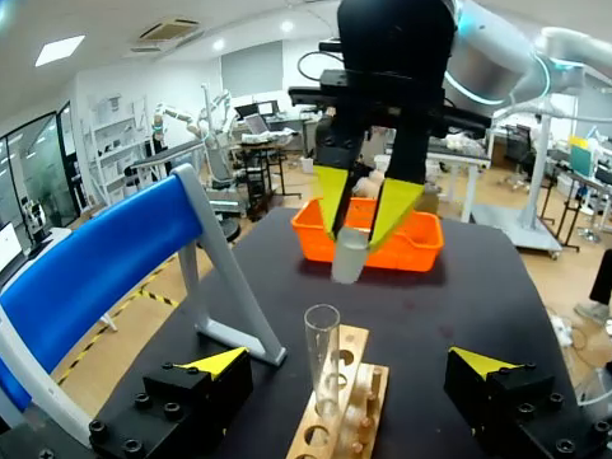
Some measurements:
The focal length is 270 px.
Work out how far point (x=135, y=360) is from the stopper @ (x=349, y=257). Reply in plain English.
A straight line from point (x=135, y=360) to the stopper @ (x=349, y=257) would be 0.44 meters long.
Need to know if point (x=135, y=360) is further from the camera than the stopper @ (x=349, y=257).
Yes.
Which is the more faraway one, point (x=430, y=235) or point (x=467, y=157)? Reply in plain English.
Of point (x=430, y=235) and point (x=467, y=157), the one farther from the camera is point (x=467, y=157).
